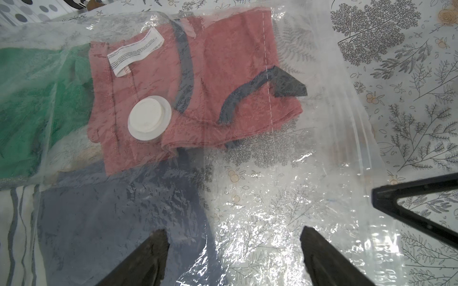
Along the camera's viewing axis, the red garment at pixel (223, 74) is 0.21 metres out.
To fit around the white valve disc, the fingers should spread 0.05 metres.
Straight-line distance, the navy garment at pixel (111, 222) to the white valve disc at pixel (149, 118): 0.13 metres.
